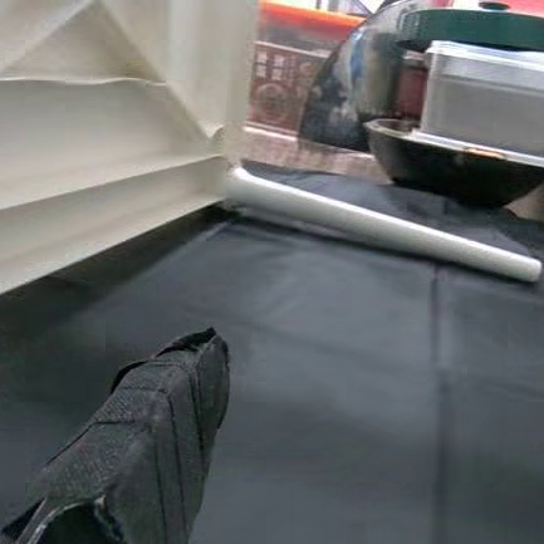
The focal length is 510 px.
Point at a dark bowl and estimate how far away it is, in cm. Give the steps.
Position in the image: (476, 189)
Endpoints: (369, 142), (525, 194)
Span in the image = √((525 - 369)² + (194 - 142)²) = 164 px
Real span ≈ 29.4 cm
Distance = focal length · real span / span in the image = 510 · 29.4 / 164 = 91.4 cm
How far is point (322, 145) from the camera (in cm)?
108.1
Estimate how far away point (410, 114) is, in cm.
98.6
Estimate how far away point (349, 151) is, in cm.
107.5
